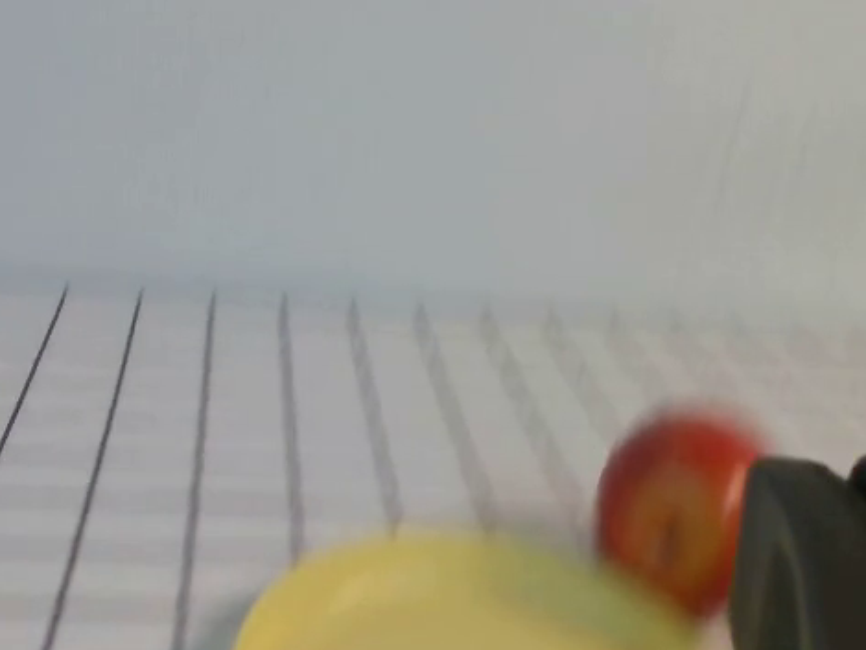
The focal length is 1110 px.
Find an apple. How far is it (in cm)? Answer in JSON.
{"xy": [675, 475], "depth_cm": 46.4}
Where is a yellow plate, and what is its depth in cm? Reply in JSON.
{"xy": [441, 632], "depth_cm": 45.3}
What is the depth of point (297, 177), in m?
0.747
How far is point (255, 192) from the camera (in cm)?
74.8
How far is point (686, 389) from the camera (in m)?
0.717
